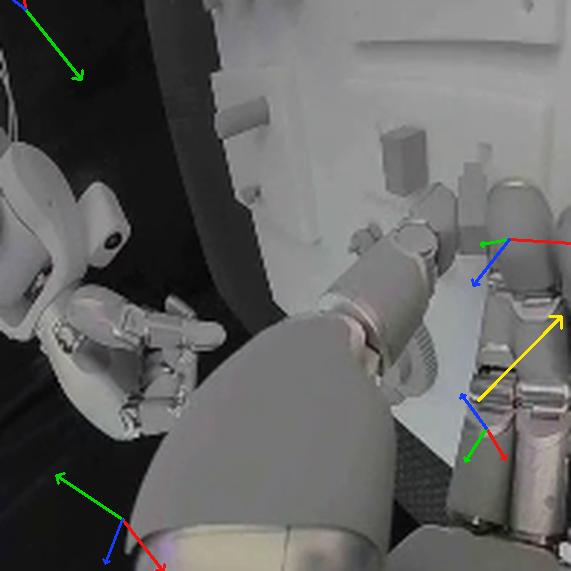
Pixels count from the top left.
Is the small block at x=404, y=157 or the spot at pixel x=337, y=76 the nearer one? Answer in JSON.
{"answer": "small block at x=404, y=157"}
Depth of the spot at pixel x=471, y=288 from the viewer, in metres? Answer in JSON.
{"answer_m": 0.176}
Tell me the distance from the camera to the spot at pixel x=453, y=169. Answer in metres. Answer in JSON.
{"answer_m": 0.150}
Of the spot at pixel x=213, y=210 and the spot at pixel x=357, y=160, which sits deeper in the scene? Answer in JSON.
{"answer": "spot at pixel x=213, y=210"}
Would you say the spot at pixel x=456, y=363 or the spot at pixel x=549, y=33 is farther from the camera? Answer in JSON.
{"answer": "spot at pixel x=456, y=363"}
